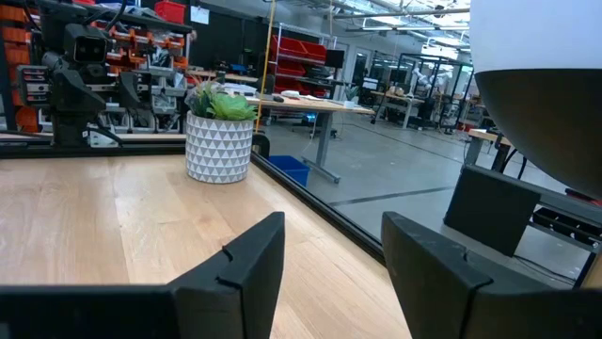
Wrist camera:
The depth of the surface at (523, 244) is 2.43 meters.
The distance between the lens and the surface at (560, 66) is 0.11 meters.
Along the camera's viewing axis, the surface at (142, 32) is 1.94 meters out.
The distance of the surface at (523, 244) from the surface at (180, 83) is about 2.90 meters.
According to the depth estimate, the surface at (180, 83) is 2.10 meters from the camera.
